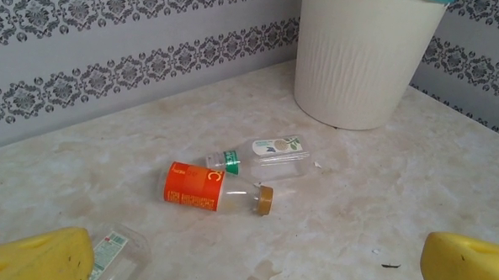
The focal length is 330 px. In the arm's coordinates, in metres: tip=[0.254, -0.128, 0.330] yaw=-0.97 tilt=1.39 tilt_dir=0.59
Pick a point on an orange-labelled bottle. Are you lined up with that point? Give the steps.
Orange-labelled bottle: pixel (214, 189)
Going straight down, the gripper lands: below the image
Gap right in the image ≈ -0.039 m
Gap up in the image ≈ 0.253 m
Image right, in the arm's axes = (cos(yaw), sin(yaw)) = (cos(-0.97), sin(-0.97)) = (0.565, -0.825)
Image up, in the arm's axes = (-sin(yaw), cos(yaw)) = (0.825, 0.565)
Move = gap right × image right + gap up × image up = -0.039 × (0.565, -0.825) + 0.253 × (0.825, 0.565) = (0.187, 0.175) m
Target = tip + move = (0.254, -0.128) + (0.187, 0.175) = (0.441, 0.047) m
Distance to move = √(0.187² + 0.175²) = 0.256 m
Lined up (within 0.02 m)? 0.256 ≥ 0.02, so no
